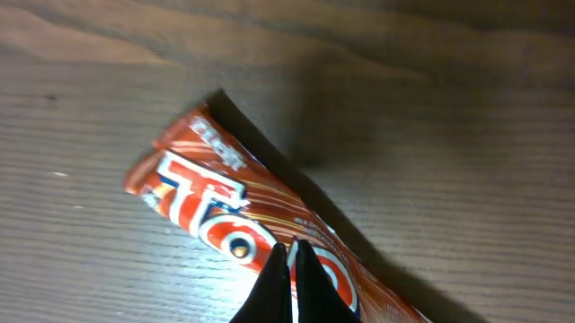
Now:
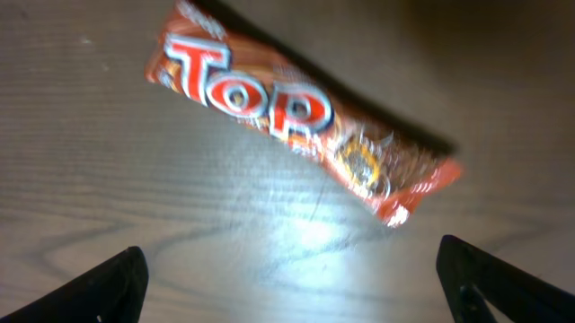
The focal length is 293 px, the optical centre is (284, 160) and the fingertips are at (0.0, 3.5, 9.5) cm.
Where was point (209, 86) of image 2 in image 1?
[206, 224]
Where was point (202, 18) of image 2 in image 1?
[218, 139]
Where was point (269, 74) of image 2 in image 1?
[289, 229]
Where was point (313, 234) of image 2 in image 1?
out of view
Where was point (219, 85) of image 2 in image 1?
[220, 227]
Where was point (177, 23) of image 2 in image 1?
[183, 138]
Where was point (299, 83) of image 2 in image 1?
[324, 246]
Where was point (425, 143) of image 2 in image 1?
out of view
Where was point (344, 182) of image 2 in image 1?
out of view
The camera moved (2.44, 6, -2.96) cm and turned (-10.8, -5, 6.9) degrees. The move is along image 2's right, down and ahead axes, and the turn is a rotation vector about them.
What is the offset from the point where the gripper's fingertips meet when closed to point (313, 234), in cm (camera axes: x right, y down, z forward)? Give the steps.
Same point in image 1: out of view, so can't triangulate
Estimated depth ≈ 20.1 cm
Right of the camera = (x − centre x) × depth / focal length = (313 − 284) × 20.1 / 293 = 2.0 cm
Down from the camera = (y − centre y) × depth / focal length = (234 − 160) × 20.1 / 293 = 5.1 cm
From the fingertips = (right, down, depth) − fingertips = (2.0, 5.1, 20.1) − (0.0, 3.5, 9.5) = (2.0, 1.6, 10.6) cm
Between the fingers? no
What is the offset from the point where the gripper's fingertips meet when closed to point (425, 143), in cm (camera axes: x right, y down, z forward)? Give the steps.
Same point in image 1: out of view, so can't triangulate
Estimated depth ≈ 16.9 cm
Right of the camera = (x − centre x) × depth / focal length = (425 − 284) × 16.9 / 293 = 8.1 cm
Down from the camera = (y − centre y) × depth / focal length = (143 − 160) × 16.9 / 293 = -1.0 cm
From the fingertips = (right, down, depth) − fingertips = (8.1, -1.0, 16.9) − (0.0, 3.5, 9.5) = (8.1, -4.5, 7.4) cm
Between the fingers? no
